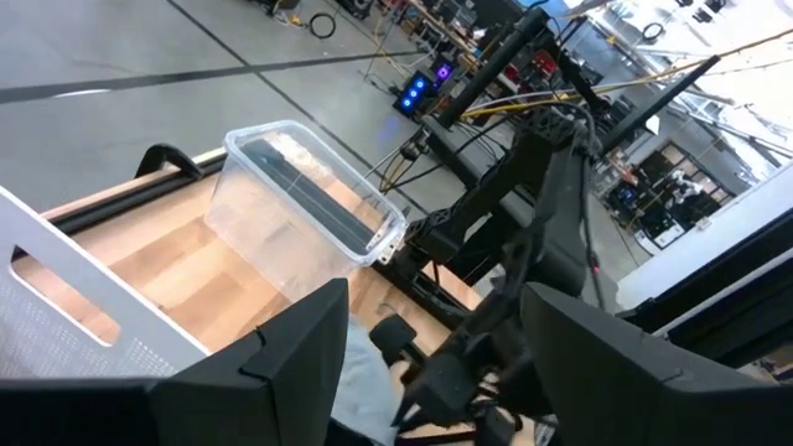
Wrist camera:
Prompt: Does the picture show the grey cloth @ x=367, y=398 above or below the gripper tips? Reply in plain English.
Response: In the picture, the grey cloth @ x=367, y=398 is below the gripper tips.

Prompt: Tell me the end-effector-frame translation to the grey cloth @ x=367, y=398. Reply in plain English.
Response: To get to the grey cloth: 0.052 metres to the left, 0.316 metres down and 0.302 metres forward.

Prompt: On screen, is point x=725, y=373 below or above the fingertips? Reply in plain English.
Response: In the picture, point x=725, y=373 is below the fingertips.

